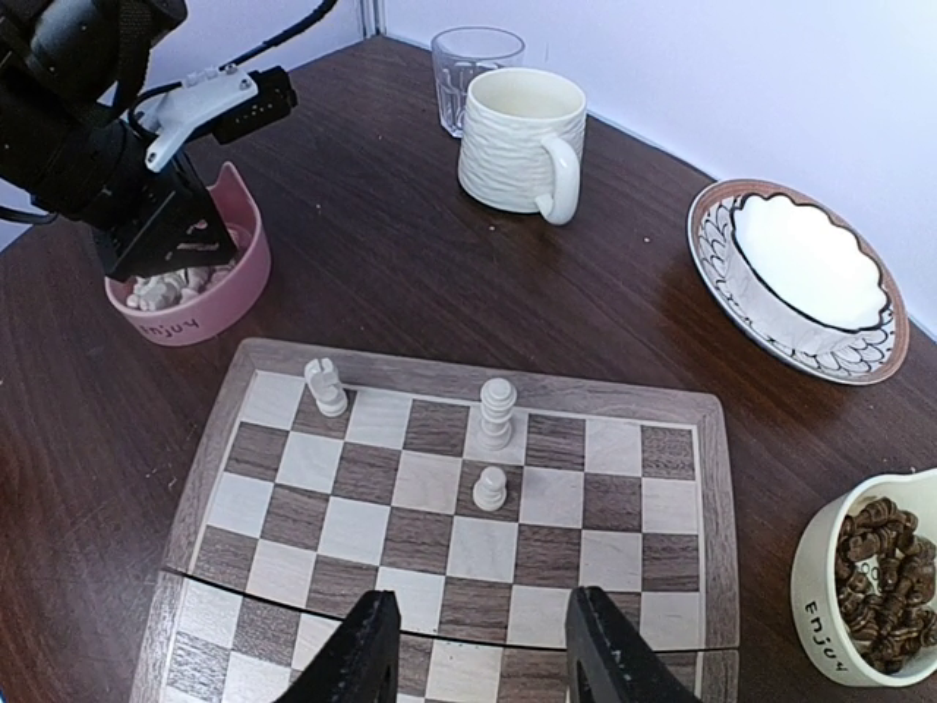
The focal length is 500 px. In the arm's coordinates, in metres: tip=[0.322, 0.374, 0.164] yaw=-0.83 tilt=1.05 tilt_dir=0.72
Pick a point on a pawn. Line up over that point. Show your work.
Pawn: pixel (489, 494)
Spot straight below the gripper: (477, 640)
Gap right in the picture ≈ 0.006 m
Gap up in the picture ≈ 0.065 m
Picture right, in the arm's axes = (cos(yaw), sin(yaw)) = (cos(-0.83), sin(-0.83)) = (0.675, -0.738)
Picture up, in the arm's axes = (-sin(yaw), cos(yaw)) = (0.738, 0.675)
Move = gap right × picture right + gap up × picture up = 0.006 × (0.675, -0.738) + 0.065 × (0.738, 0.675) = (0.052, 0.039) m
Goal = tip + move = (0.322, 0.374) + (0.052, 0.039) = (0.374, 0.413) m
Length of the move = √(0.052² + 0.039²) = 0.065 m
Lined up to begin with (within 0.02 m)? 0.065 ≥ 0.02, so no
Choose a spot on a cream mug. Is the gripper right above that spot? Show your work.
Cream mug: pixel (495, 164)
Spot straight below the gripper: (477, 640)
Gap right in the picture ≈ 0.017 m
Gap up in the picture ≈ 0.304 m
Picture right, in the arm's axes = (cos(yaw), sin(yaw)) = (cos(-0.83), sin(-0.83)) = (0.675, -0.738)
Picture up, in the arm's axes = (-sin(yaw), cos(yaw)) = (0.738, 0.675)
Move = gap right × picture right + gap up × picture up = 0.017 × (0.675, -0.738) + 0.304 × (0.738, 0.675) = (0.236, 0.193) m
Goal = tip + move = (0.322, 0.374) + (0.236, 0.193) = (0.558, 0.567) m
Length of the move = √(0.236² + 0.193²) = 0.305 m
Lined up (within 0.02 m)? 0.305 ≥ 0.02, so no
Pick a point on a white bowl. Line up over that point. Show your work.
White bowl: pixel (822, 629)
Spot straight below the gripper: (477, 640)
Gap right in the picture ≈ 0.181 m
Gap up in the picture ≈ -0.021 m, ignoring height (the point only appears above the landing spot because of the viewpoint)
Picture right, in the arm's axes = (cos(yaw), sin(yaw)) = (cos(-0.83), sin(-0.83)) = (0.675, -0.738)
Picture up, in the arm's axes = (-sin(yaw), cos(yaw)) = (0.738, 0.675)
Move = gap right × picture right + gap up × picture up = 0.181 × (0.675, -0.738) + (-0.021) × (0.738, 0.675) = (0.107, -0.148) m
Goal = tip + move = (0.322, 0.374) + (0.107, -0.148) = (0.429, 0.226) m
Length of the move = √(0.107² + (-0.148)²) = 0.183 m
Lined up to begin with (within 0.02 m)? 0.183 ≥ 0.02, so no
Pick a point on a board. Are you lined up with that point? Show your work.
Board: pixel (308, 508)
Spot straight below the gripper: (477, 640)
Gap right in the picture ≈ -0.081 m
Gap up in the picture ≈ 0.059 m
Picture right, in the arm's axes = (cos(yaw), sin(yaw)) = (cos(-0.83), sin(-0.83)) = (0.675, -0.738)
Picture up, in the arm's axes = (-sin(yaw), cos(yaw)) = (0.738, 0.675)
Move = gap right × picture right + gap up × picture up = -0.081 × (0.675, -0.738) + 0.059 × (0.738, 0.675) = (-0.011, 0.100) m
Goal = tip + move = (0.322, 0.374) + (-0.011, 0.100) = (0.311, 0.474) m
Length of the move = √((-0.011)² + 0.100²) = 0.101 m
Lined up (within 0.02 m)? 0.101 ≥ 0.02, so no
